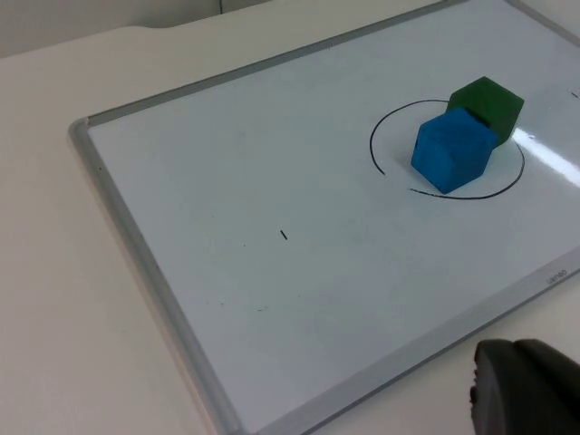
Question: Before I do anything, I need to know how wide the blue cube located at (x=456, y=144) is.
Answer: 7.3 cm

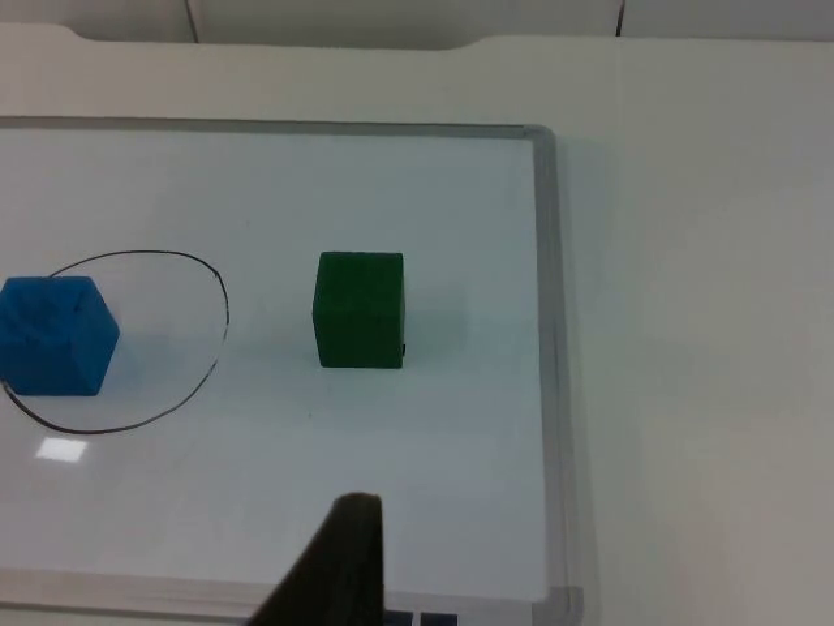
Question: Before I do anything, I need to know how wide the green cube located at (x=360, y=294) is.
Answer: 5.0 cm

